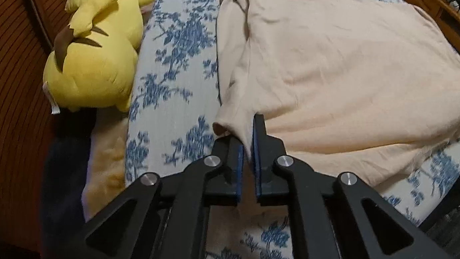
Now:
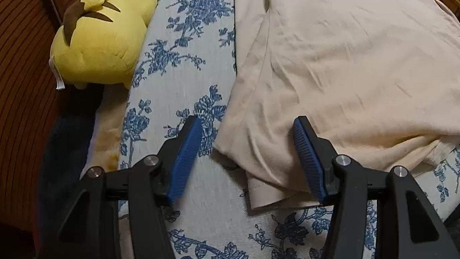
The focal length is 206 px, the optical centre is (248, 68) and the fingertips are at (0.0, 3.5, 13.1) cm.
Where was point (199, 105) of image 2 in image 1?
[190, 135]
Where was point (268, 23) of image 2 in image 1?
[248, 50]
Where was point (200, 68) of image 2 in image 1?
[188, 101]
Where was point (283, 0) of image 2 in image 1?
[261, 27]
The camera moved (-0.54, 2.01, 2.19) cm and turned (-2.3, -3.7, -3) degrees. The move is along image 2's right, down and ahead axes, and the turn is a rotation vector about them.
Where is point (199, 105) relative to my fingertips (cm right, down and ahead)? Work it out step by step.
Match in image 1: (190, 135)
Lens distortion: too large to triangulate
Depth ≈ 14.5 cm
Right of the camera ≈ -3.6 cm
Down from the camera ≈ 2.7 cm
Offset = (right, down, depth) - fingertips = (-3.6, 2.7, 14.5) - (0.0, 3.5, 13.1) = (-3.6, -0.8, 1.4) cm
If I closed now, would that point be between the fingertips? no
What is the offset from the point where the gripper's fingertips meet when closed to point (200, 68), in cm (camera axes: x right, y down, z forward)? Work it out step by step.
Match in image 1: (188, 101)
Lens distortion: small
With the camera's turn undone = (188, 101) rotated by (2.3, 3.7, 3) degrees = (201, 89)
Disparity in y = 89 - 68 = 21 px
Pixels from centre = 89 - 68 = 21 px
Depth = (focal length · move down - pixels from centre · move ahead) / disparity = (206 · 2.01 - 21 · 2.19) / 21 = (414.06 - 45.99) / 21 = 368.07 / 21 = 17.5 cm
Right of the camera = (x - centre x) · depth / focal length = (200 - 248) · 17.5 / 206 = -4.1 cm
Down from the camera = (y - centre y) · depth / focal length = (68 - 68) · 17.5 / 206 = 0.0 cm
Offset = (right, down, depth) - fingertips = (-4.1, 0.0, 17.5) - (0.0, 3.5, 13.1) = (-4.1, -3.5, 4.4) cm
If I closed now, would that point be between the fingertips? no
